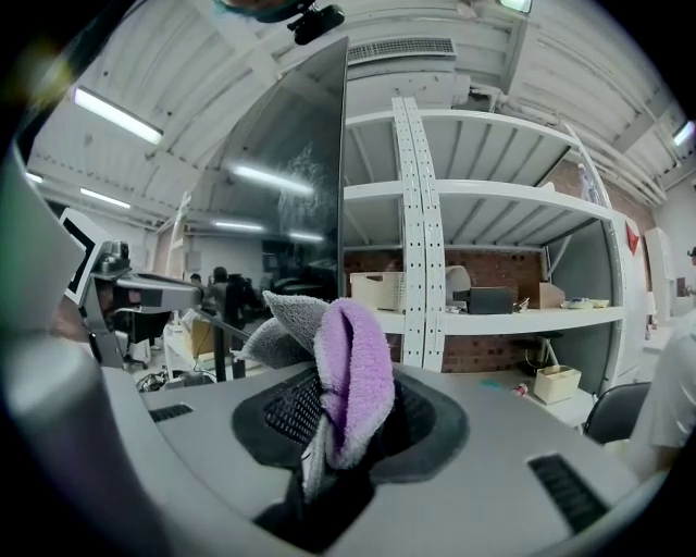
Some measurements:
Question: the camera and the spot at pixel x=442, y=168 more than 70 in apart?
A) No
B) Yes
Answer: A)

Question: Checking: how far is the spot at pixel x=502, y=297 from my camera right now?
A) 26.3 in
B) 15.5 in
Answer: B)

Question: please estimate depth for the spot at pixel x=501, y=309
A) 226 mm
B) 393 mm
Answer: B)

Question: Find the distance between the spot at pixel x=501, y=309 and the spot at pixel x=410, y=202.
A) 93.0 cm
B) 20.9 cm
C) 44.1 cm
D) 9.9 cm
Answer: C)

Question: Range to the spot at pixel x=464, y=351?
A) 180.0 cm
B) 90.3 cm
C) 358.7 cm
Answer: B)

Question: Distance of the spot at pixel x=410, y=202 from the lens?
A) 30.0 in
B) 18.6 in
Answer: B)

